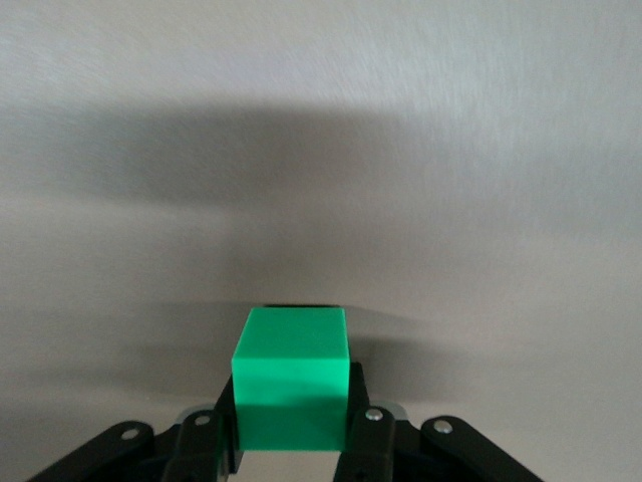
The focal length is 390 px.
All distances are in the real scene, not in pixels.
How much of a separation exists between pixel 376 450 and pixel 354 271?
6.2 cm

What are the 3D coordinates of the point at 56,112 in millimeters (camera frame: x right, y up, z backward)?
(-89, 43, -128)

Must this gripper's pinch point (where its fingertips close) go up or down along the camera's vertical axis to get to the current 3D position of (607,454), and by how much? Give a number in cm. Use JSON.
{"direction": "down", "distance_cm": 2.9}

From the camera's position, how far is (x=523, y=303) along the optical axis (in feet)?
0.469

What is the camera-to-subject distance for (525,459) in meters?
0.164

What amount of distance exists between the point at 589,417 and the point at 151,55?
0.694ft

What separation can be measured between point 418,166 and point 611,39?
0.067m

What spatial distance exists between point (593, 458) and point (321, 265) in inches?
5.63

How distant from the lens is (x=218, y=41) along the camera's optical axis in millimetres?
120

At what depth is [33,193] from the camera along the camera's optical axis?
137 millimetres

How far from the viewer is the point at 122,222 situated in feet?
0.456

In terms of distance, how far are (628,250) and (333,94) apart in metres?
0.116

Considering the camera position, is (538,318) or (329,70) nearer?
(329,70)

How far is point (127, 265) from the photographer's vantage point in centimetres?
14.4

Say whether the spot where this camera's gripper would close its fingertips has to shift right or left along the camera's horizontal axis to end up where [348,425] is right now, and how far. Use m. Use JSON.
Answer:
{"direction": "right", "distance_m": 0.018}

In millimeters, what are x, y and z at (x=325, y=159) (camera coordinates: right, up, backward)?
(1, 28, -130)

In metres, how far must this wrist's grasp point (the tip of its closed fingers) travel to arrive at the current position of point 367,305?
0.049

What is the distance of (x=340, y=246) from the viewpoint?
0.456ft

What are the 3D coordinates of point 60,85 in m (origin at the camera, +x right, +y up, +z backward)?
(-0.086, 0.051, -0.126)

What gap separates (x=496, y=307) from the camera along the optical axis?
0.144 m

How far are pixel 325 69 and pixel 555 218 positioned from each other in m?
0.093

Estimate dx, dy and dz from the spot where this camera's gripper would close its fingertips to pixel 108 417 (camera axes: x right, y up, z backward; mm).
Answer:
(-81, -15, -1)

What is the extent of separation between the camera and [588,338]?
0.146 meters
